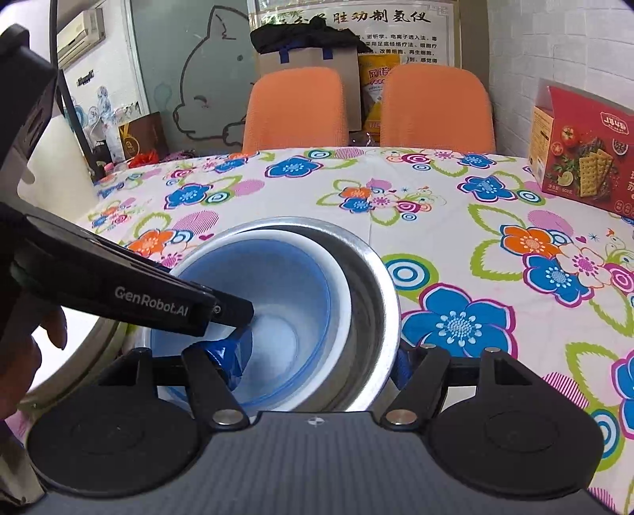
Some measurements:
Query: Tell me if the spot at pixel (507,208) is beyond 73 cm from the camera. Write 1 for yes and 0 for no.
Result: 0
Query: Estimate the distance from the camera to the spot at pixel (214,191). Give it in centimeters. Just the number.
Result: 41.7
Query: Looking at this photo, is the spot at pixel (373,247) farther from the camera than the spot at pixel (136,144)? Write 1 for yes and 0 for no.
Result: 0
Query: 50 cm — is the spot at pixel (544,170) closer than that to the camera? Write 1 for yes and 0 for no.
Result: 1
